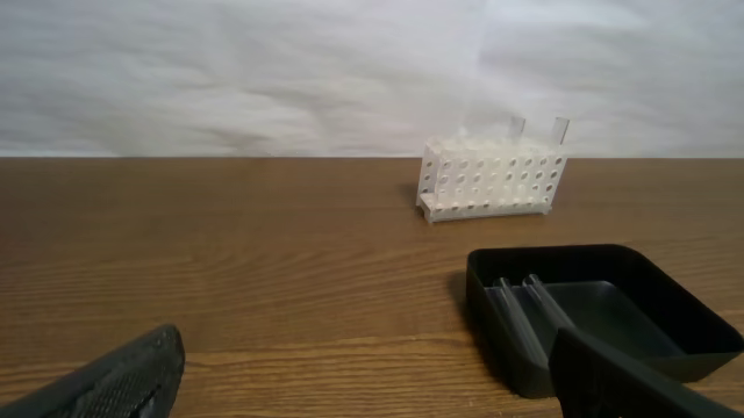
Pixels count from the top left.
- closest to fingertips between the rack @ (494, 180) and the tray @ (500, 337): tray
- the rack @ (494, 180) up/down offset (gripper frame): down by 101 mm
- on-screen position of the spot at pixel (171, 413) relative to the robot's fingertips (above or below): below
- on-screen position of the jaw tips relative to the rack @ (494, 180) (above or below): below
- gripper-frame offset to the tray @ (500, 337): right by 101 mm, down by 144 mm, forward by 150 mm
